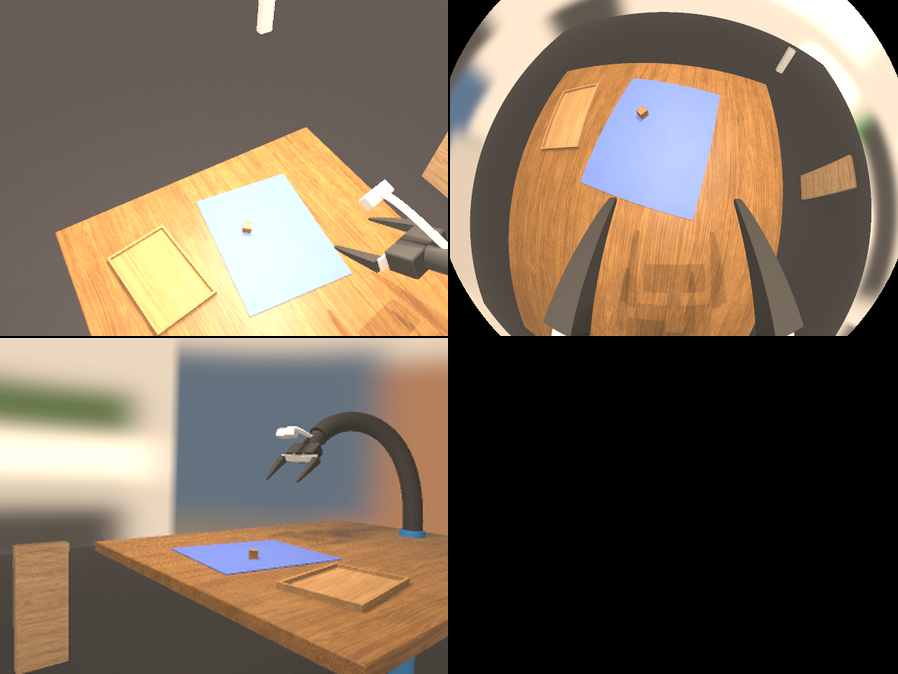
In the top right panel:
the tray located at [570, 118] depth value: 0.373m.
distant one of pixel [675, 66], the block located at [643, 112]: Pixel [675, 66].
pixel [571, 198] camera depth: 0.310m.
